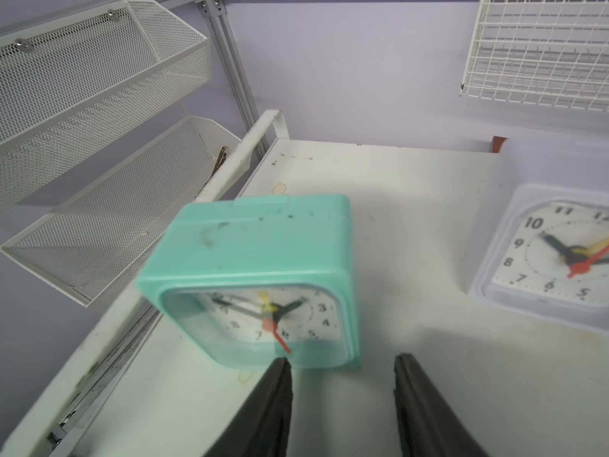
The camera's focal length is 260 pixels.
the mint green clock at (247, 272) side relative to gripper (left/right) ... left
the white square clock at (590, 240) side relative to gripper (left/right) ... right
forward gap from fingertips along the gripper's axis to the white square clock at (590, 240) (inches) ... 0.5
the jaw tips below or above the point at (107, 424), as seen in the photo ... above
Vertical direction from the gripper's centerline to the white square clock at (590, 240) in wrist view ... up
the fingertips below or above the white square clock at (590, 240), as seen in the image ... below
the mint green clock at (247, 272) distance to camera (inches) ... 2.6
